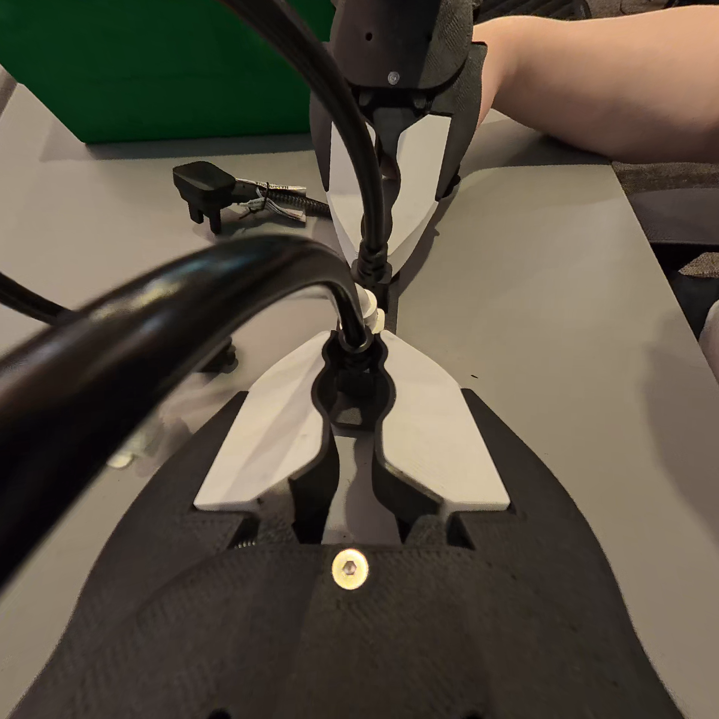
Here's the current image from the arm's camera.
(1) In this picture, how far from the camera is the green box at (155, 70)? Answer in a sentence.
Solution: The camera is separated from the green box at (155, 70) by 229 mm.
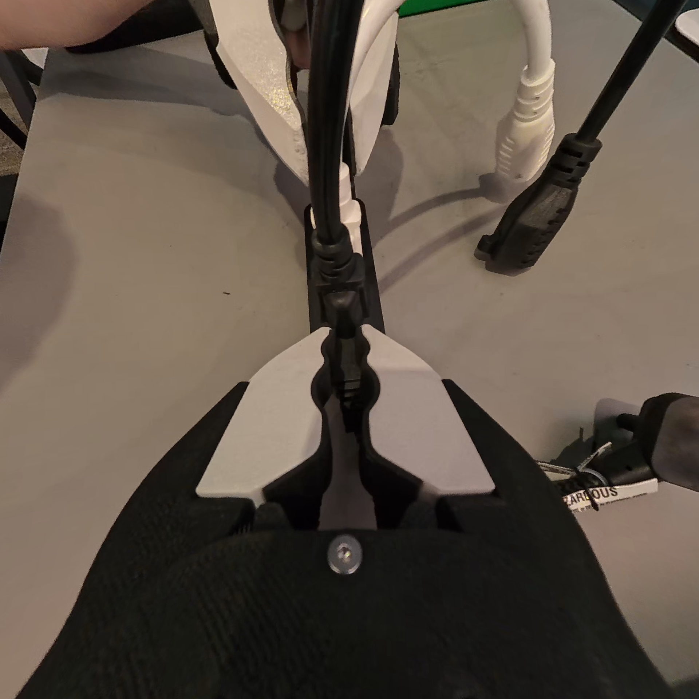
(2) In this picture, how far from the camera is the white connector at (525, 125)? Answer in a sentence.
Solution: The camera is separated from the white connector at (525, 125) by 151 mm.
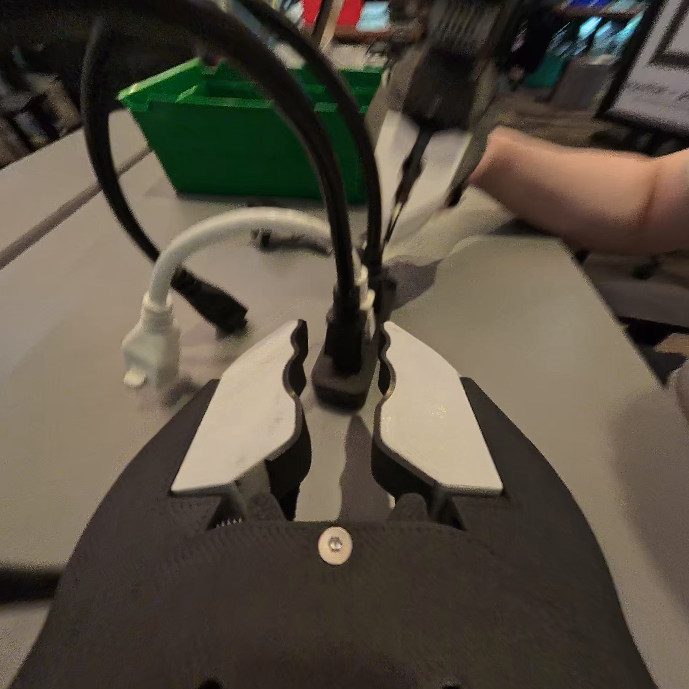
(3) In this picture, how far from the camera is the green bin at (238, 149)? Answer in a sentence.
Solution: The camera is separated from the green bin at (238, 149) by 331 mm.
